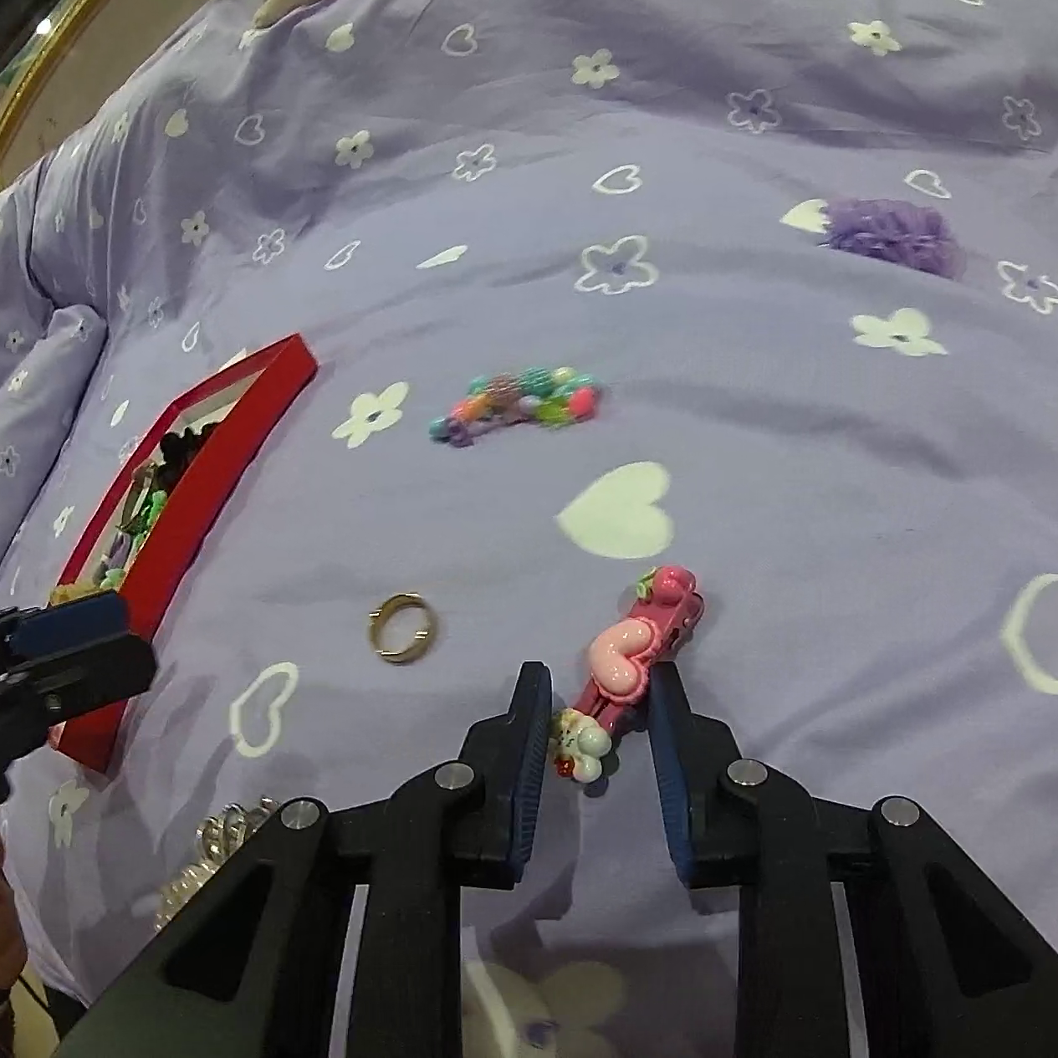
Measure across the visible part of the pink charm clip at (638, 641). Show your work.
Physical size ≈ 5.8 cm
Opposite edges: (557, 770), (686, 568)
Size in pixels = √((686 - 557)² + (770 - 568)²) = 240 px
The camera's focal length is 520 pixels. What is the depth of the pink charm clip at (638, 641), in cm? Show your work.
Depth = focal length × physical size / size in pixels = 520 × 5.8 / 240 = 12.6 cm
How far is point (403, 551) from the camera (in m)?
0.175
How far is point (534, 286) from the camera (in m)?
0.253
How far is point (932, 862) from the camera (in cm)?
5.2
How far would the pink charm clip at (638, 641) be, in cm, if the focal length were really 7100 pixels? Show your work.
Depth = focal length × physical size / size in pixels = 7100 × 5.8 / 240 = 171.6 cm
